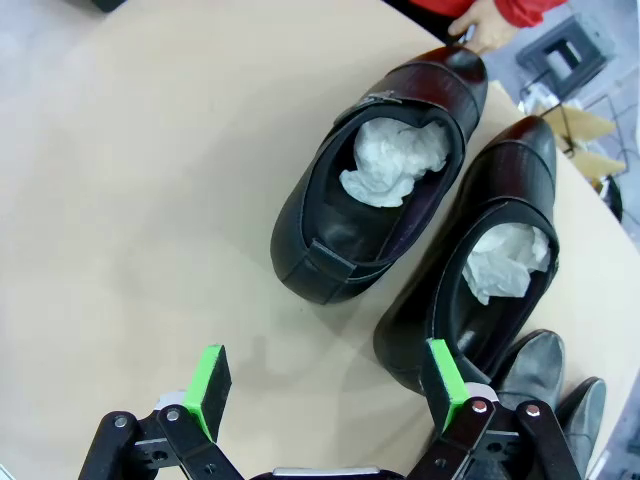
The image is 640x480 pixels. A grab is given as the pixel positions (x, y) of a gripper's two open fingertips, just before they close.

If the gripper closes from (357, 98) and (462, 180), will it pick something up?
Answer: Yes

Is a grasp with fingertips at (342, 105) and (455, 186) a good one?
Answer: Yes

